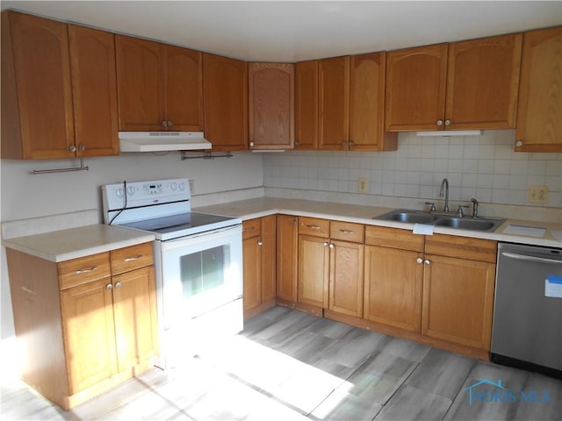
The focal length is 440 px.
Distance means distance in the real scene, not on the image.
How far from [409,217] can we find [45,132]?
103 inches

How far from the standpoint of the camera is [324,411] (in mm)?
2381

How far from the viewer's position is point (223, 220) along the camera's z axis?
10.3ft

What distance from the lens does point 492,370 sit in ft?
9.11

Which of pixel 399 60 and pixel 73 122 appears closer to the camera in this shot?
pixel 73 122

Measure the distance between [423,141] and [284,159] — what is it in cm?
138

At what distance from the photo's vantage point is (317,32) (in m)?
2.81

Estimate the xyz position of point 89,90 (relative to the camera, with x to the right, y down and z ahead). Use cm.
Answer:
(-116, -72, 266)

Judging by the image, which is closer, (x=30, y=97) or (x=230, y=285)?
(x=30, y=97)

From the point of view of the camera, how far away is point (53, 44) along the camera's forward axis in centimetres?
246

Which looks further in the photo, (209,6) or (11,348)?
(11,348)

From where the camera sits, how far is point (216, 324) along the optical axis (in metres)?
3.12

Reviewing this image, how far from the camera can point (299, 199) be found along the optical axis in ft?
13.8

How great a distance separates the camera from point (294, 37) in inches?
114

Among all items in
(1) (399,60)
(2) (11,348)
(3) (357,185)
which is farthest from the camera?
(3) (357,185)

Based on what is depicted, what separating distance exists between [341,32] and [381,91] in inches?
27.9

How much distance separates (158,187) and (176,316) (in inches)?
39.6

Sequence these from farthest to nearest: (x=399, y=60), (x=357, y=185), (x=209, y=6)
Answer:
(x=357, y=185), (x=399, y=60), (x=209, y=6)

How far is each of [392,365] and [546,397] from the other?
2.82 feet

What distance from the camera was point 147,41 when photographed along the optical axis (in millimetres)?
2938

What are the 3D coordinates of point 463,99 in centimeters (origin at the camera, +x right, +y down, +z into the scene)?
(124, -76, 300)

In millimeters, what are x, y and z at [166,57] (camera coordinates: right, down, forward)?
(-797, -1066, 3064)

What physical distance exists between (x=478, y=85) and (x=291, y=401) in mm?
2328
